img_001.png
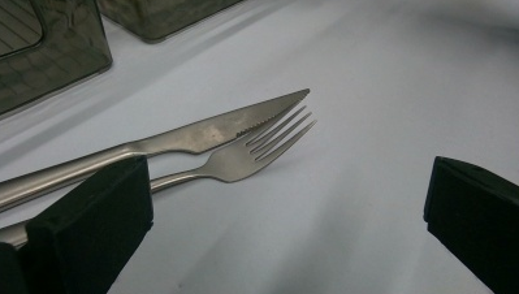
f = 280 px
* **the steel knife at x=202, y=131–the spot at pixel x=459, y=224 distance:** 5 inches
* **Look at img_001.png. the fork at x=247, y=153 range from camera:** 7 inches
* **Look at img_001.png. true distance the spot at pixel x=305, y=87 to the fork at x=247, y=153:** 3 inches
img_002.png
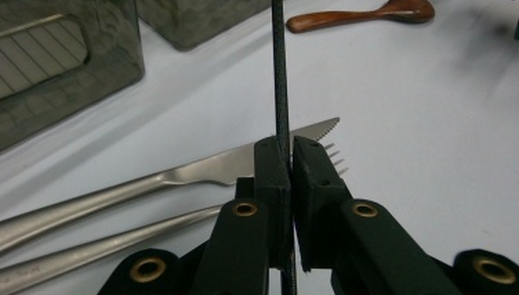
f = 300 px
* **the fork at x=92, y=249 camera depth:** 6 inches
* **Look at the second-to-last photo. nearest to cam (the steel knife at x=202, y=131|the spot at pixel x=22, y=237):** the spot at pixel x=22, y=237
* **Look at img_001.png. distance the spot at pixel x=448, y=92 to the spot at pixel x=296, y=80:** 5 inches
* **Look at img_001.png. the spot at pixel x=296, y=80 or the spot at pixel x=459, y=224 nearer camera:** the spot at pixel x=459, y=224
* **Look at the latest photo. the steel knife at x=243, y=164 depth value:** 7 inches
